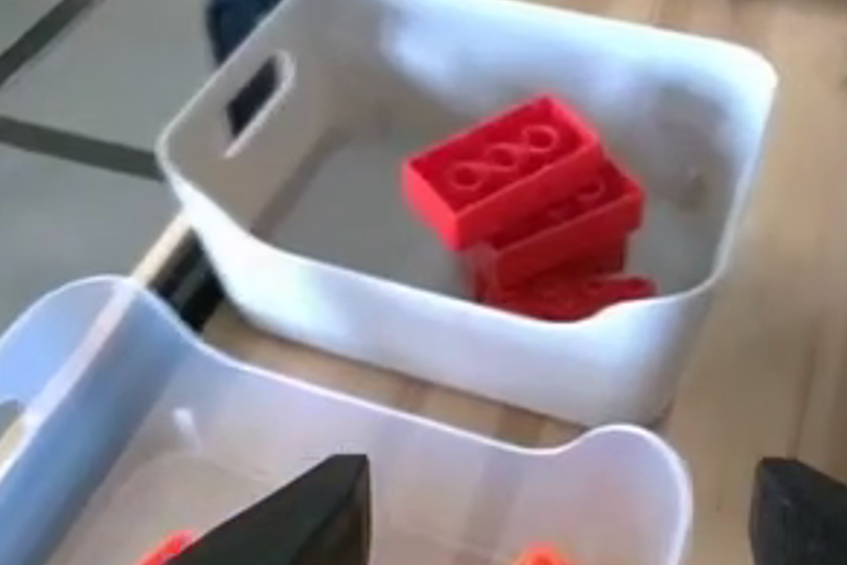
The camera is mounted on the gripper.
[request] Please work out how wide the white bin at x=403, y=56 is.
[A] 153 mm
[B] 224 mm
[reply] A
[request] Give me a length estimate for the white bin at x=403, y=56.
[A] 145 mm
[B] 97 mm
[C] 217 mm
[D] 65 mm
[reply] C
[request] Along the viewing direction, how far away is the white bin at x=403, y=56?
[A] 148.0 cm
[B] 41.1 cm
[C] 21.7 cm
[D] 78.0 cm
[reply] B
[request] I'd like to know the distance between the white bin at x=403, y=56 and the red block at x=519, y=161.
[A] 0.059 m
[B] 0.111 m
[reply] B
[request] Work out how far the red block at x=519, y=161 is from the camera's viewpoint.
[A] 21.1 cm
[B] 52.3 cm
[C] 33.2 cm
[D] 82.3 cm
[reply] C
